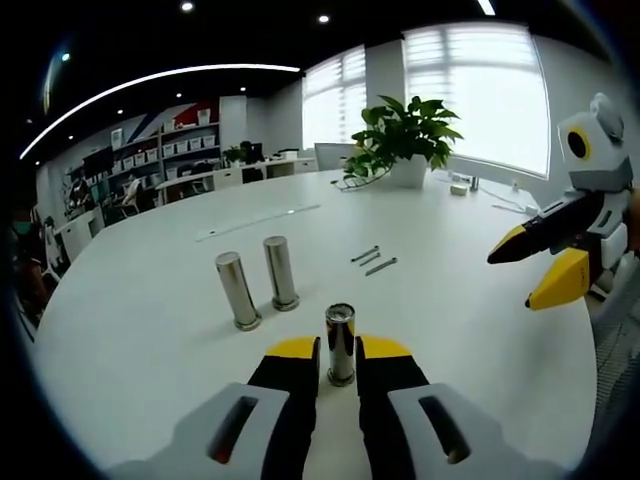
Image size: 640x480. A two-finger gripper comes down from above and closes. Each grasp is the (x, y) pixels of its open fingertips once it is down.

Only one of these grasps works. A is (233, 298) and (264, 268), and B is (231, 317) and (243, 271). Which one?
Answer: B

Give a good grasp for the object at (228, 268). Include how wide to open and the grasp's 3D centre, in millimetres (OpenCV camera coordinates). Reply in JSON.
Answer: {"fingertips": [[212, 300], [261, 285]], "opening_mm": 42, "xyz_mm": [-74, 38, 150]}

